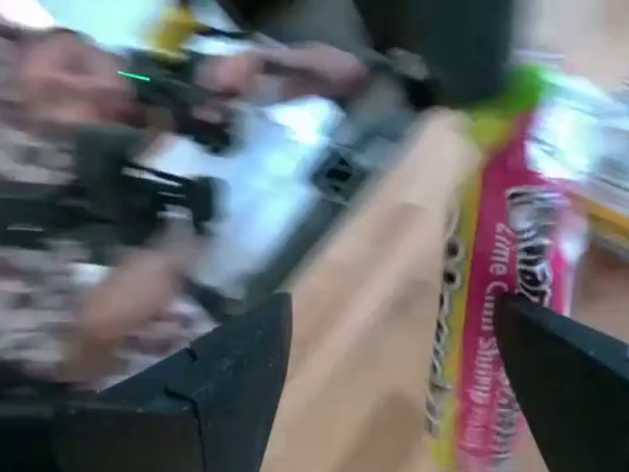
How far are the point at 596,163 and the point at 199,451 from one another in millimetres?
206

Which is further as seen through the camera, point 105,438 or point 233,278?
point 233,278

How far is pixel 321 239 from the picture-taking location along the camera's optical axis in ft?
1.372

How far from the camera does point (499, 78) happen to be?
0.086 m

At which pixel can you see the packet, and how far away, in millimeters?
(480, 282), 103 millimeters

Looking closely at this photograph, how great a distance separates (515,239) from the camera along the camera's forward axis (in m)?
0.096

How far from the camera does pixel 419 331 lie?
0.801ft

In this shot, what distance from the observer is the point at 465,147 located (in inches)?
13.29

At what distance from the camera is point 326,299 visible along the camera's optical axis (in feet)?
1.110

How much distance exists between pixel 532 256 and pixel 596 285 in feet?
0.389

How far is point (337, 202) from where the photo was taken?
41.6 cm

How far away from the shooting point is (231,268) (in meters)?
0.821

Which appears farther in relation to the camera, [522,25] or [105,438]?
[522,25]

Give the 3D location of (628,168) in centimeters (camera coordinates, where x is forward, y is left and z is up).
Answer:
(17.1, -13.6, 2.9)

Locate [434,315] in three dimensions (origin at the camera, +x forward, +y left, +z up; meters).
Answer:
(0.244, -0.071, -0.047)

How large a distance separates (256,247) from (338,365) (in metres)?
0.545

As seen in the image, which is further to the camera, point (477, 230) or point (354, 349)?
point (354, 349)

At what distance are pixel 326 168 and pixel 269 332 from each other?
34.0cm
